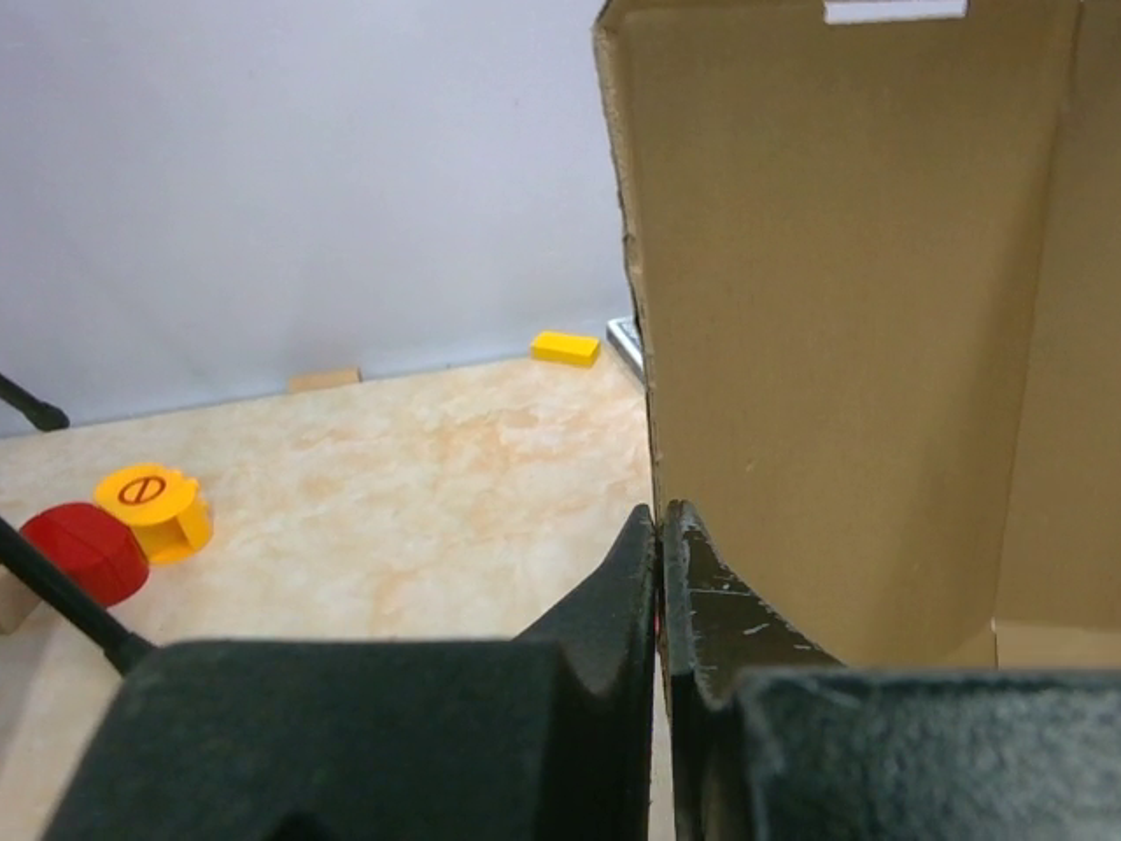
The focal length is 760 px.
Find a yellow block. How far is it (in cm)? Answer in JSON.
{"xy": [568, 349], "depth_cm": 60.2}
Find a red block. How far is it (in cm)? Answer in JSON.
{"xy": [88, 544], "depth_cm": 39.4}
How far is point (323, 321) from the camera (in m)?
0.577
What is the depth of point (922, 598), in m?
0.306
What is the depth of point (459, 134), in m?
0.532
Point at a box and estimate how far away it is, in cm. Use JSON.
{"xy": [1011, 253], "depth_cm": 26.4}
